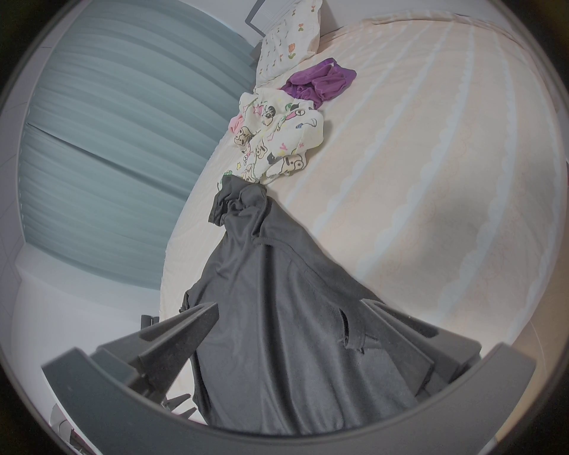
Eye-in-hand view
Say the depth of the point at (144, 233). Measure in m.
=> Maybe 1.415 meters.
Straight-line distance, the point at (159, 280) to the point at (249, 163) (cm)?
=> 259.0 centimeters
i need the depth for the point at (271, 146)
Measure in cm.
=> It's about 22.4 centimeters away.
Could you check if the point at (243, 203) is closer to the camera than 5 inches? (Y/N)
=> N
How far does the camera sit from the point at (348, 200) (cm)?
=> Around 17.2 centimeters.
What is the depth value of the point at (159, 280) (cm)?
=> Approximately 188.0 centimeters.
